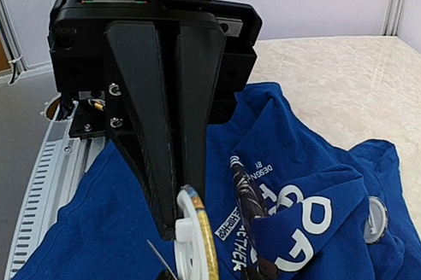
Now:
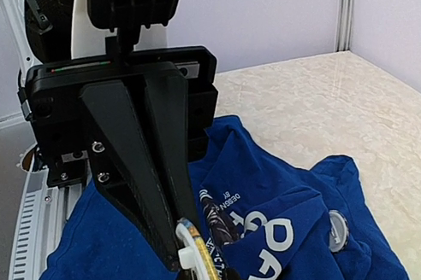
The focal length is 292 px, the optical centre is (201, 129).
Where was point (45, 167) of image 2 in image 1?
[69, 117]
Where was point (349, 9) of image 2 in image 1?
out of view
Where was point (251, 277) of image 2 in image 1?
[278, 259]
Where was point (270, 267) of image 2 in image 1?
[302, 251]
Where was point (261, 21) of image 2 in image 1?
out of view
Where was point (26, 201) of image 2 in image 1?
[45, 149]
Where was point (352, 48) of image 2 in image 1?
[400, 34]
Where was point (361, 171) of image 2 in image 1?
[401, 160]
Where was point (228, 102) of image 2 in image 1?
[268, 69]
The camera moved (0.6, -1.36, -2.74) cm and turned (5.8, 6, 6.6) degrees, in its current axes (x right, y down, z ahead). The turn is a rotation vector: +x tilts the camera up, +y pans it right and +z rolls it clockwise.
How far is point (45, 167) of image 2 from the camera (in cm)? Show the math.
Same point in image 1: (69, 117)
Lens distortion: too large to triangulate
Depth by eye ≈ 46.2 cm
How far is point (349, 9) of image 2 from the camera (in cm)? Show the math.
Same point in image 1: out of view, so can't triangulate
Depth by eye ≈ 73.9 cm
